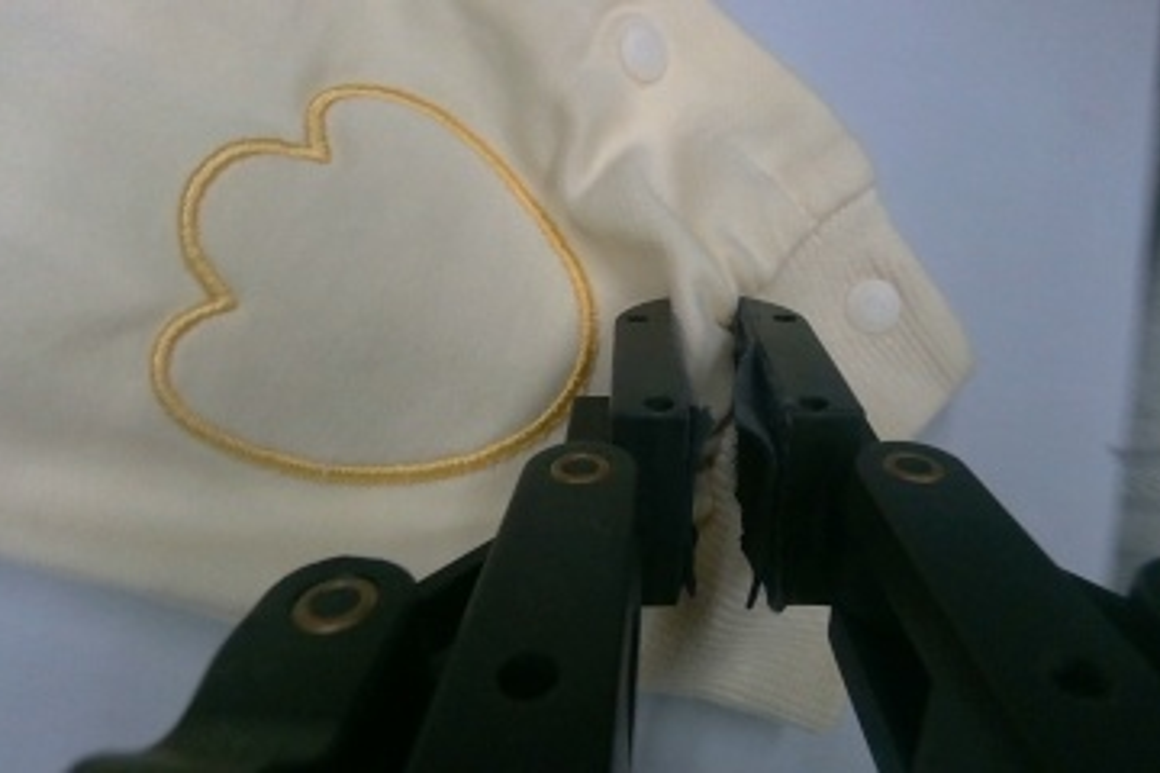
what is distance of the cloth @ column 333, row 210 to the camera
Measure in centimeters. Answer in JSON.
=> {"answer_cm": 9.9}
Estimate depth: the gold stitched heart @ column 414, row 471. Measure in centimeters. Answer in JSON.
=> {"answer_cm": 9.6}
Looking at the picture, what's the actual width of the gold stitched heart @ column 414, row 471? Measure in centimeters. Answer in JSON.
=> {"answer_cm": 5.7}
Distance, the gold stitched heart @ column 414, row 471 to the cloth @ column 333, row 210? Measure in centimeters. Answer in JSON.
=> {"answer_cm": 3.9}
